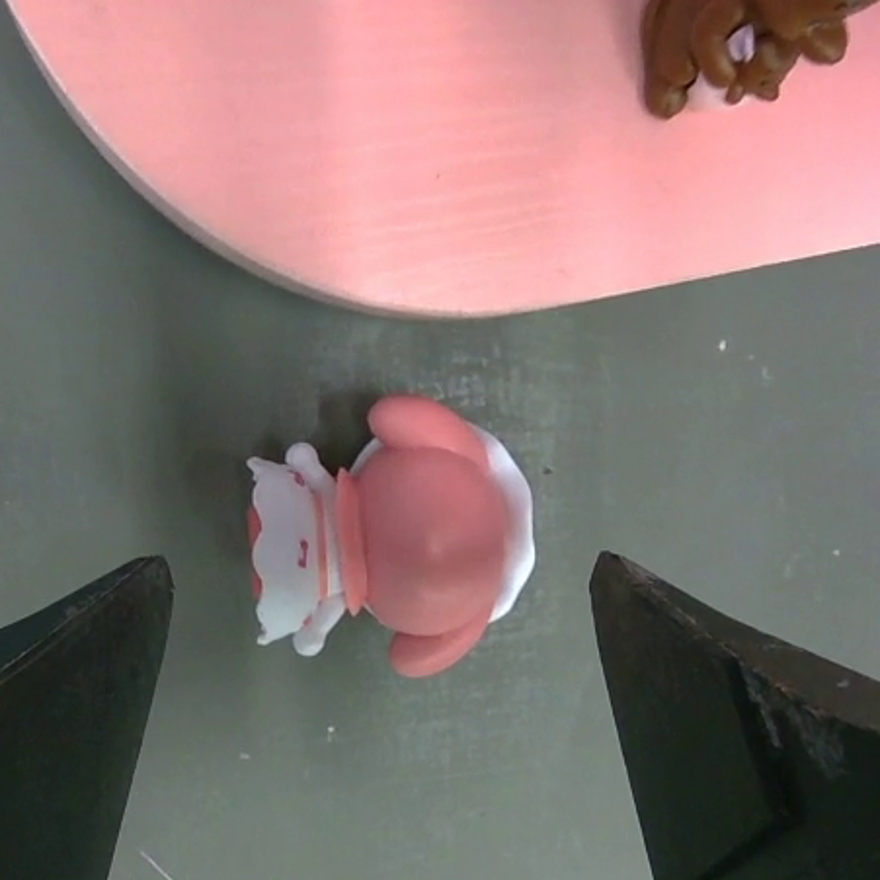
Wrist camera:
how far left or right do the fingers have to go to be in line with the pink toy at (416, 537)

0.7 centimetres right

